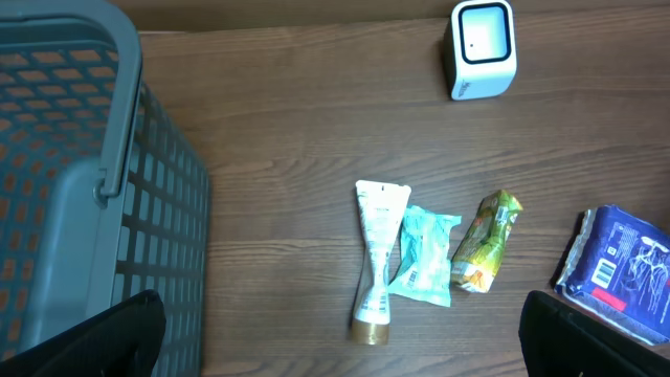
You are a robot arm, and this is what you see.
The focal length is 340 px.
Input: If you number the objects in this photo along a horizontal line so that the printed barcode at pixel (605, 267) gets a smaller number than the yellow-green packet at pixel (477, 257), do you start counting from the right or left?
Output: Right
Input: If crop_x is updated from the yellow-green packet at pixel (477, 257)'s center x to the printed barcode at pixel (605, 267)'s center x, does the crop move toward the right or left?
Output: Right
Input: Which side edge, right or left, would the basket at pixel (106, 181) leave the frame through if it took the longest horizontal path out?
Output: Right
